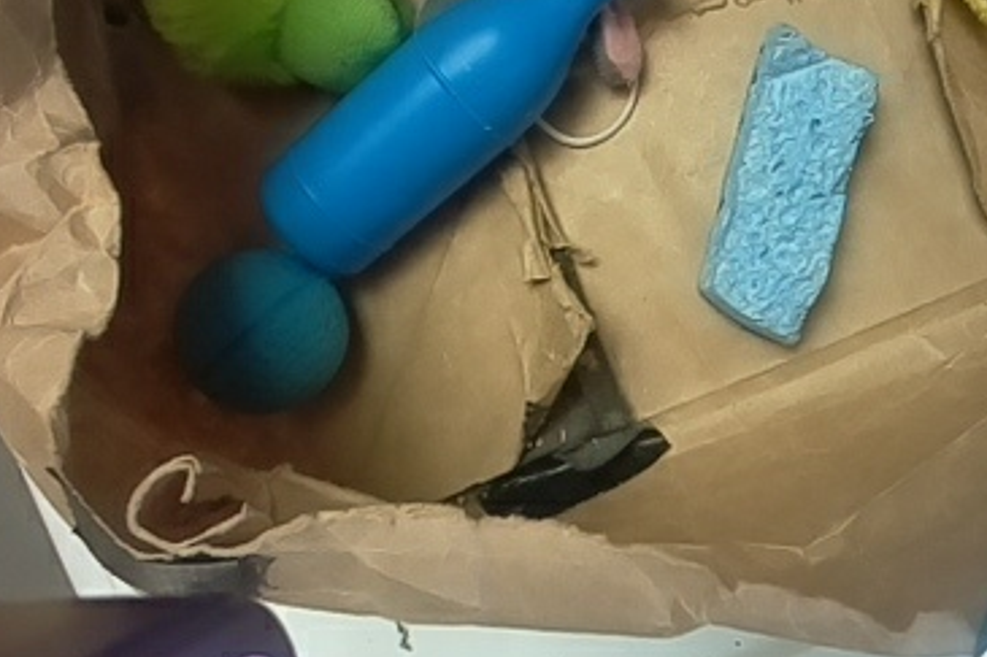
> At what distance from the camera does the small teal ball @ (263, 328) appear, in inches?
8.2 in, roughly.
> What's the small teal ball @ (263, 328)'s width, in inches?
Around 1.6 in, I'd say.
